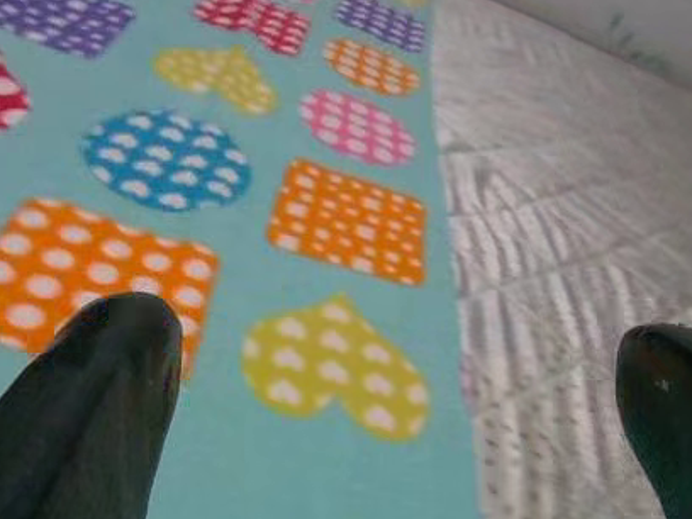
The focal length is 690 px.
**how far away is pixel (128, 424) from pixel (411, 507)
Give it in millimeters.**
around 342 mm

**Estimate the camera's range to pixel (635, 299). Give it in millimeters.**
around 673 mm

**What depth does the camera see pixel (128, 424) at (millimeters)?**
around 79 mm

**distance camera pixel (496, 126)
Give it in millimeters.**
around 880 mm

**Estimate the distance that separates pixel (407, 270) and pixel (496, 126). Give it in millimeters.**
around 381 mm

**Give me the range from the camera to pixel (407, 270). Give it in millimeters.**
around 574 mm

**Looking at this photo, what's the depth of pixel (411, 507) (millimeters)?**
around 390 mm

